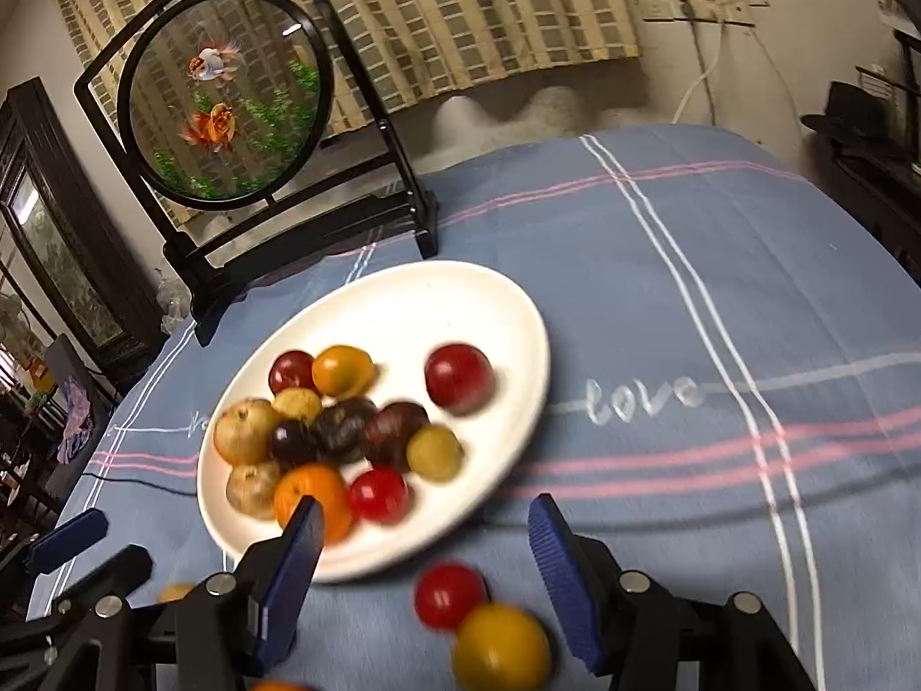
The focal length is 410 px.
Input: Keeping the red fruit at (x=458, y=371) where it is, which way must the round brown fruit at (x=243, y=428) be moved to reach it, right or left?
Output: right
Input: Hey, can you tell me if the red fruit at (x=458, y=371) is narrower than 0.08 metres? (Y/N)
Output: Y
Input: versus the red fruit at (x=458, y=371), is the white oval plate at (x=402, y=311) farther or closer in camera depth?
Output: farther
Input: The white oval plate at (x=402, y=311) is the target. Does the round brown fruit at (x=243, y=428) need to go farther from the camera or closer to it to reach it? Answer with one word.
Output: farther
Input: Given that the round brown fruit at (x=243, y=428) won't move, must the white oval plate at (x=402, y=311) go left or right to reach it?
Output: left
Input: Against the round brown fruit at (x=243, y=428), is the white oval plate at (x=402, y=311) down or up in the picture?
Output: up
